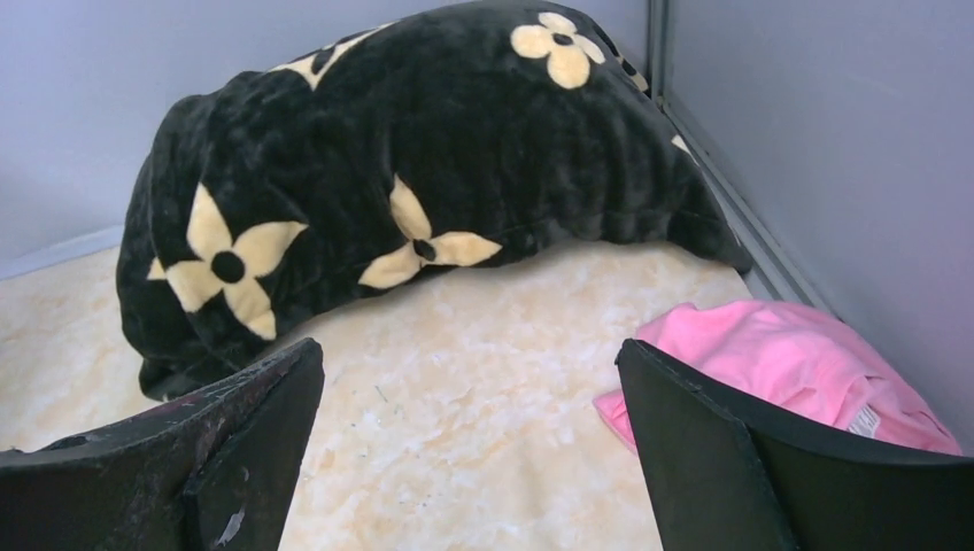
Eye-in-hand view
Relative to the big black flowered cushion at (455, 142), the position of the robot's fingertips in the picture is lower.
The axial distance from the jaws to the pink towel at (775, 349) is 4 in.
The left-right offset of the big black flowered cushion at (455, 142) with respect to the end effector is 1 in to the left.
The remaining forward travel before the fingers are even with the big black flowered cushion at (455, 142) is 12 in.
